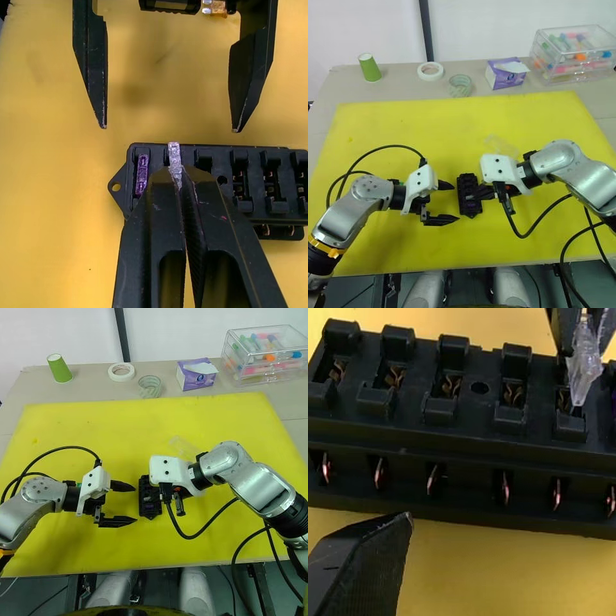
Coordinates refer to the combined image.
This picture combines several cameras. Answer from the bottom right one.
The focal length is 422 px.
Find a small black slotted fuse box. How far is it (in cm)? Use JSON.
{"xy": [465, 441], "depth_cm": 10.3}
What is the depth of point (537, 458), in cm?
10.6
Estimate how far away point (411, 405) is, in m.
0.105
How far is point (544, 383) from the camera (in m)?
0.115
